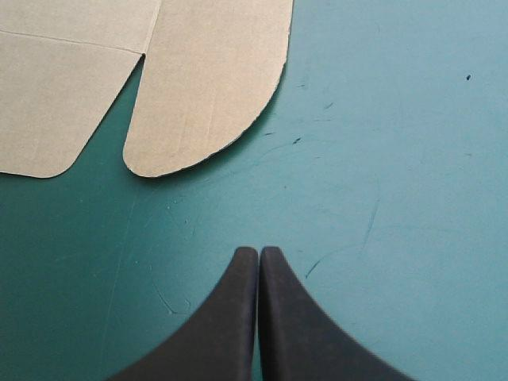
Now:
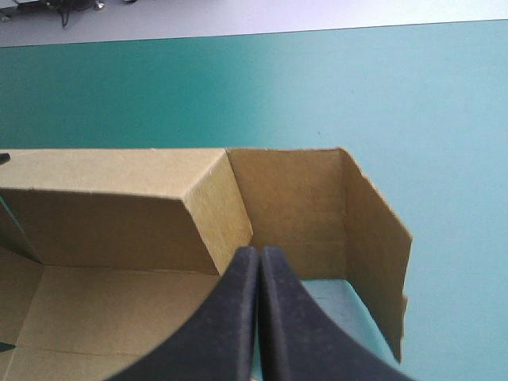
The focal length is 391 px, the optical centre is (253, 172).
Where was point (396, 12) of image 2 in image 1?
out of view
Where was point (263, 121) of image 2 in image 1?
out of view
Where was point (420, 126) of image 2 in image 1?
out of view
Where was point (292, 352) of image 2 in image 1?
on the gripper
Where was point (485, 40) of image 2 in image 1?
out of view
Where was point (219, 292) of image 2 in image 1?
on the gripper
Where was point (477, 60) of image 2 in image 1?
out of view
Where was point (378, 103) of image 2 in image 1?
out of view
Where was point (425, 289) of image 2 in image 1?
out of view
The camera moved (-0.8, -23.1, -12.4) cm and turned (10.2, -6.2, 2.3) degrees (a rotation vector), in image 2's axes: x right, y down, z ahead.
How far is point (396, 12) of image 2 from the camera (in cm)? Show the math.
In image 1: out of view, so can't triangulate
Depth ≈ 65.4 cm
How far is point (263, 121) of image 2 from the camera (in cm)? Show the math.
In image 1: out of view, so can't triangulate
Depth ≈ 57.7 cm
